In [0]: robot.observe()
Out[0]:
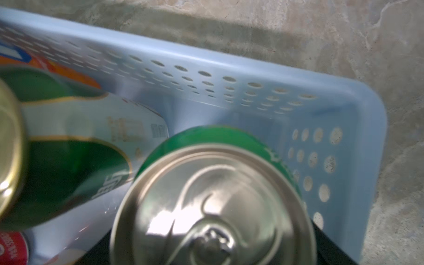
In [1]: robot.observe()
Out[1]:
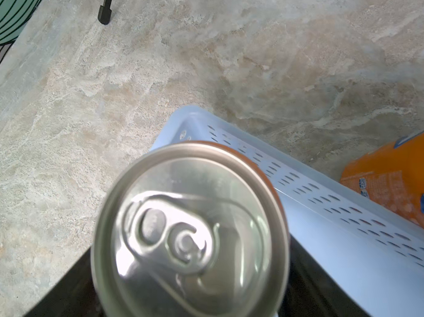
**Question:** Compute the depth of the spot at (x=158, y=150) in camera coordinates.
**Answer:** Approximately 72 millimeters.

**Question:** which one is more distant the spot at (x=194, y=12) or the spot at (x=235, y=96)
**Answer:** The spot at (x=194, y=12).

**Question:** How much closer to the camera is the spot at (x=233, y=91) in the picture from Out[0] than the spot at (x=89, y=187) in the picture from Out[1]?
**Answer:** 144 millimeters.

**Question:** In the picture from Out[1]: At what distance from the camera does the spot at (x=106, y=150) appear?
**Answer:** Approximately 262 millimeters.

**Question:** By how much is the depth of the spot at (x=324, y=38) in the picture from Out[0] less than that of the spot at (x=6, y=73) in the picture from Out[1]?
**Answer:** 154 millimeters.

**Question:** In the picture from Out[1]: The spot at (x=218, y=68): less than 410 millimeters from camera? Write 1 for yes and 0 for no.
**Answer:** 1

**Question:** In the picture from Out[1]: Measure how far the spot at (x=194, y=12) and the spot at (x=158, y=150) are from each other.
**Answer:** Approximately 304 millimeters.

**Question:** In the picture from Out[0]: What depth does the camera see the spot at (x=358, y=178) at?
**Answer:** Approximately 70 millimeters.

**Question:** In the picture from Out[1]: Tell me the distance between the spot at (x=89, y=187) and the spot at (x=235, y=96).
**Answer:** Approximately 210 millimeters.

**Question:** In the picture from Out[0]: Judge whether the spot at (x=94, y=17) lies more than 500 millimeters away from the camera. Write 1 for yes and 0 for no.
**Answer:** 0

